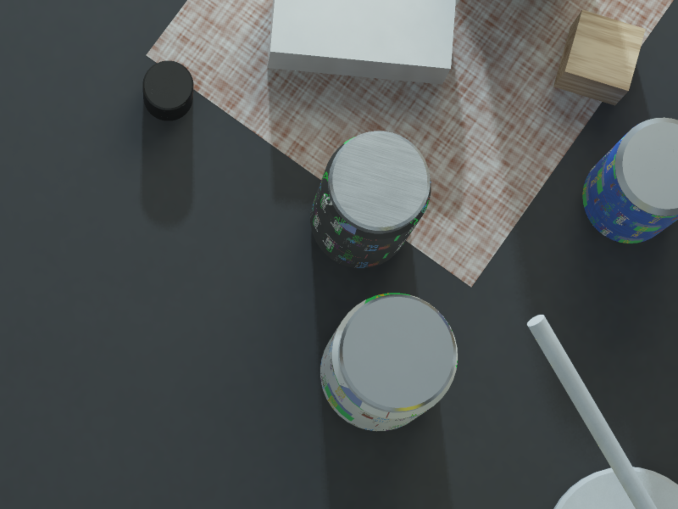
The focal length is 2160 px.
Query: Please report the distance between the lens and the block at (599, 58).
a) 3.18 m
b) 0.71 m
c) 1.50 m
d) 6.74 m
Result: c
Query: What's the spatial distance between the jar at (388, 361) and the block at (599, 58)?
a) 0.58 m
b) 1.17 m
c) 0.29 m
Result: c
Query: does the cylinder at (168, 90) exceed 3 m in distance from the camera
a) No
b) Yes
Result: a
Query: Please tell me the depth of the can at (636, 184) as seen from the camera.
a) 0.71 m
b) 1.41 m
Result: b
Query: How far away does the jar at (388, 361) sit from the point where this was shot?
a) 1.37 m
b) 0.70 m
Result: a
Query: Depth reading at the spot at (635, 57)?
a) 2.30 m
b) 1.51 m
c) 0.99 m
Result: b
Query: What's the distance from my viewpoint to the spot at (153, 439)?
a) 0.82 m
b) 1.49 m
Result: b
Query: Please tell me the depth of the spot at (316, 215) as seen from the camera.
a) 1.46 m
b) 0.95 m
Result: a
